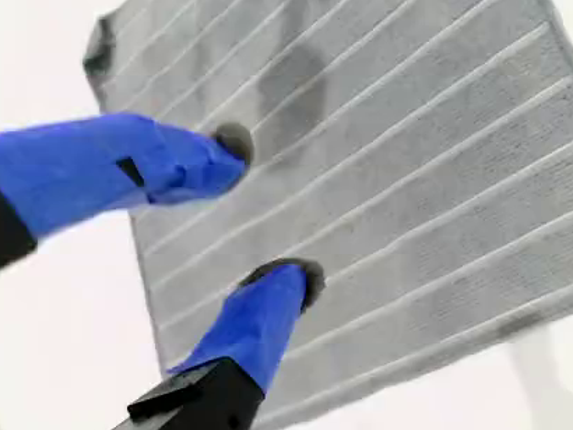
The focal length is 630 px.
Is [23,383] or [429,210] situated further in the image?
[23,383]

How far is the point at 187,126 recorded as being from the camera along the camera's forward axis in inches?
16.04

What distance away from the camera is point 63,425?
1.551 feet

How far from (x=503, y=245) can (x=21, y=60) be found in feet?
1.498

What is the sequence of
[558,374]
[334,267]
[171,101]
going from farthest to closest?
[171,101]
[334,267]
[558,374]

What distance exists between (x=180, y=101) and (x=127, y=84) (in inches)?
2.43

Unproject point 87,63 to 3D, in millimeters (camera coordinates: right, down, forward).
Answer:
(-148, -114, 490)

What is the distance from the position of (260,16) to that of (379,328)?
0.193m

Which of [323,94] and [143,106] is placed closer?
[323,94]

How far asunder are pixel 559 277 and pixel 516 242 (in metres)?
0.022

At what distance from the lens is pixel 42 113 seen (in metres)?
0.528

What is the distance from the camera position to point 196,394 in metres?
0.098

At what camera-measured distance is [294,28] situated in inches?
13.70

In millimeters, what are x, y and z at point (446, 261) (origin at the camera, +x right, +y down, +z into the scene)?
(70, 21, 273)

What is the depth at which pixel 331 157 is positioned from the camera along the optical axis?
1.061ft

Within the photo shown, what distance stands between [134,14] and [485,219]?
0.997ft

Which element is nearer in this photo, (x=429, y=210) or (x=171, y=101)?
(x=429, y=210)

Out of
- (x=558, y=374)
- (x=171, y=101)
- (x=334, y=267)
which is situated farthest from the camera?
(x=171, y=101)

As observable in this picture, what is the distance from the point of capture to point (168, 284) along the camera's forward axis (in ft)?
1.339

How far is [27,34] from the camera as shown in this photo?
0.554m

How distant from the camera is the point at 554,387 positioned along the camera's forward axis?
0.238 metres

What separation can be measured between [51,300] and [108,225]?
8.9 cm

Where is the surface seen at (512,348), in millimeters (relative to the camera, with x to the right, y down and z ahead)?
(92, 54, 251)
